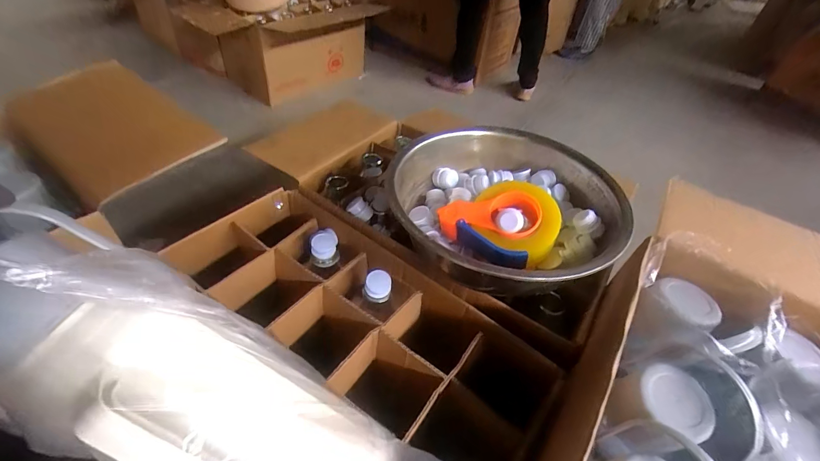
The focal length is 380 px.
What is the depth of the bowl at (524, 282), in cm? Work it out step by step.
Endpoints: (391, 210), (633, 211)
Actual size ≈ 41.0 cm
Apparent size = sqrt((633 - 391)^2 + (211 - 210)^2) = 242 px
Depth = focal length * actual size / apparent size = 380 * 41.0 / 242 = 64.4 cm
